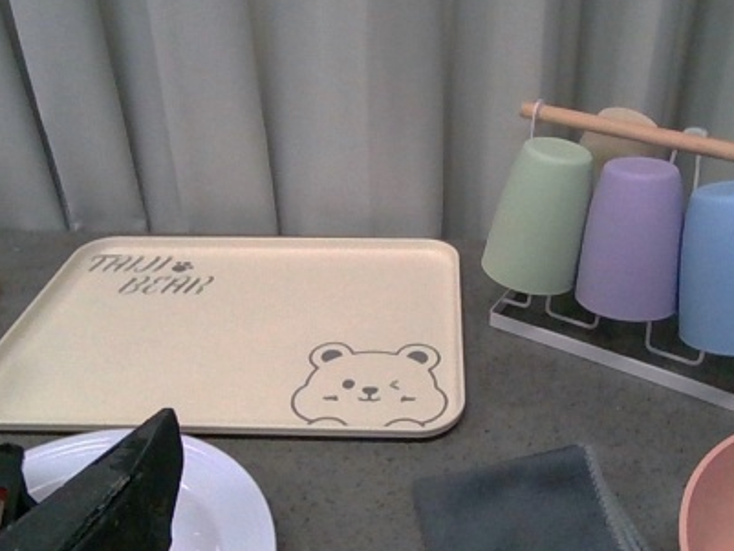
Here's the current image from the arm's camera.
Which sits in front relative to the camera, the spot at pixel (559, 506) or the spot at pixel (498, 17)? spot at pixel (559, 506)
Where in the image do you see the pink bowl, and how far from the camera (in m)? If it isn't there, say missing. (725, 507), 0.379 m
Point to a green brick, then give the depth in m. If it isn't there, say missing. missing
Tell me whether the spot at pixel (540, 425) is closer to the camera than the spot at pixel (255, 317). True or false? true
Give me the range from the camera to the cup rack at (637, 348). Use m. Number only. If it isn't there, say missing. 0.588
